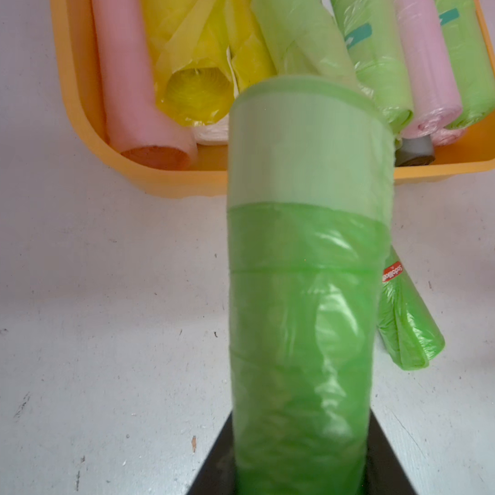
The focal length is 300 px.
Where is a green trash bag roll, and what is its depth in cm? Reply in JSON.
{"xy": [311, 149], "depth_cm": 6.5}
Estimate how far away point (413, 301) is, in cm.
24.7
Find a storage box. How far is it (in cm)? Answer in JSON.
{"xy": [483, 147], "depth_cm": 29.1}
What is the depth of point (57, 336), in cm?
19.6
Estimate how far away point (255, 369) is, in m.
0.065
